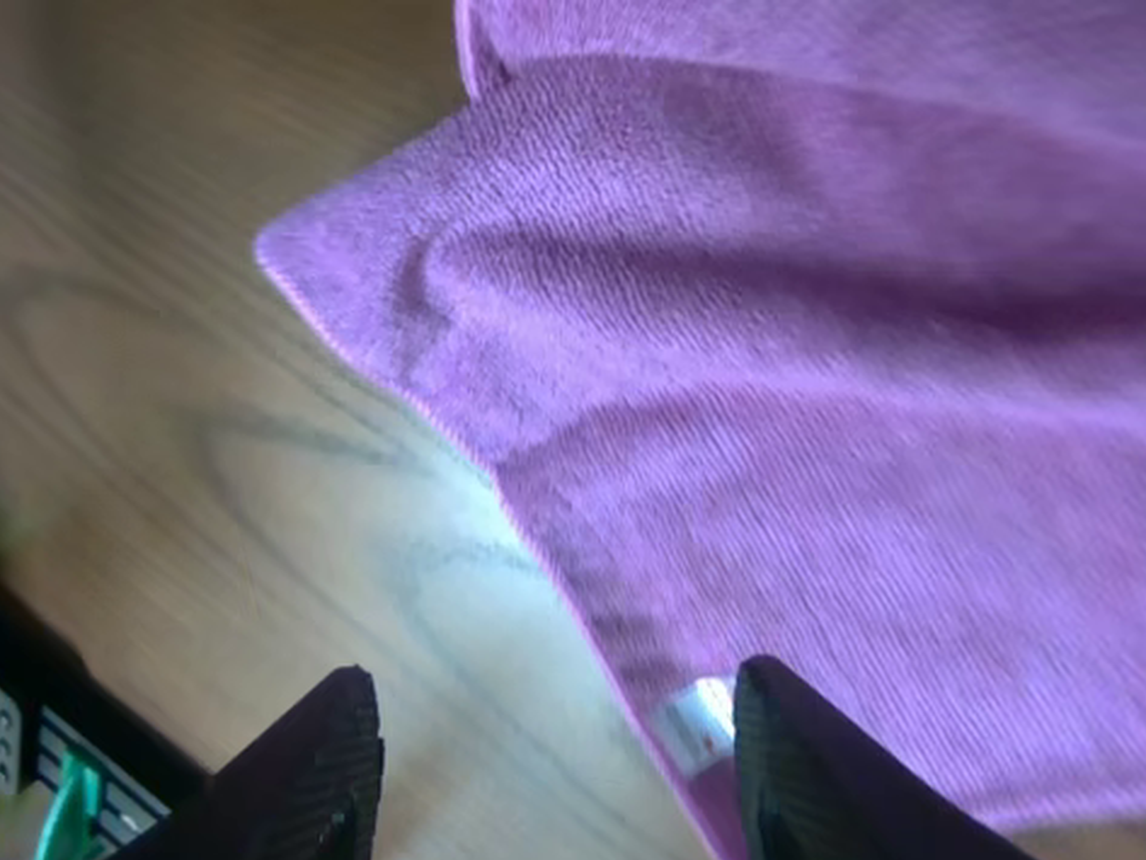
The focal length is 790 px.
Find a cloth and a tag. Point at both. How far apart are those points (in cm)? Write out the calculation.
Cloth: pixel (829, 279), depth ≈ 17.6 cm
Tag: pixel (689, 723), depth ≈ 22.7 cm
Gap in the image plane ≈ 12.1 cm
Depth gap = 22.7 − 17.6 = 5.1 cm
Distance = √(gap in the image plane² + depth gap²) = √(12.1² + 5.1²) = 13.1 cm
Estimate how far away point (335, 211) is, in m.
0.194
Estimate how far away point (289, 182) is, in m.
0.243
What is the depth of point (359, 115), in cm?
22.6
